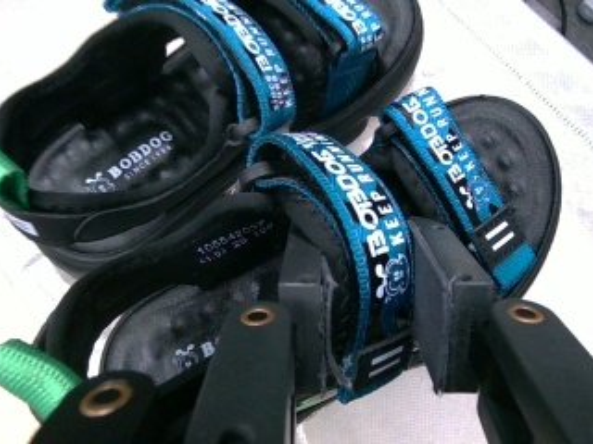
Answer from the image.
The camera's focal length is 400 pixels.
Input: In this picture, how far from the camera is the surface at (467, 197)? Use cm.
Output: 8.6 cm.
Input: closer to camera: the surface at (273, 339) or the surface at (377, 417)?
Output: The surface at (273, 339).
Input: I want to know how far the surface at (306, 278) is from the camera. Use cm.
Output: 7.2 cm.
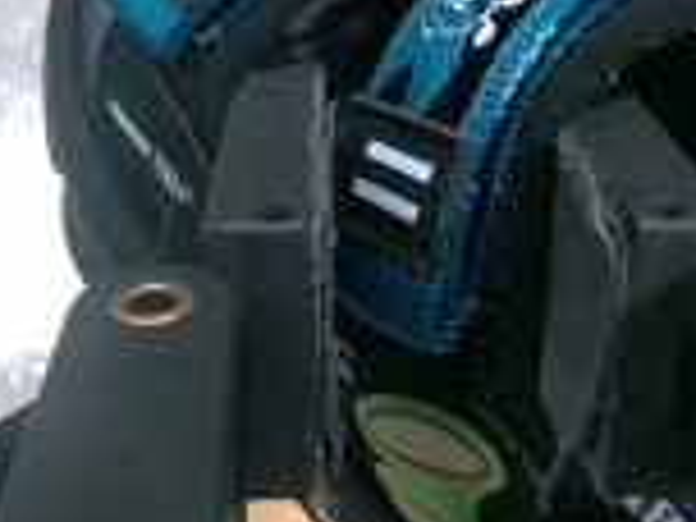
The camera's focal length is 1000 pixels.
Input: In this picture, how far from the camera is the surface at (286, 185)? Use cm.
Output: 8.7 cm.
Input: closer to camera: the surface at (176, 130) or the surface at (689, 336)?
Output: The surface at (689, 336).
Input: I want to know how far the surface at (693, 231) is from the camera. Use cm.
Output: 7.9 cm.
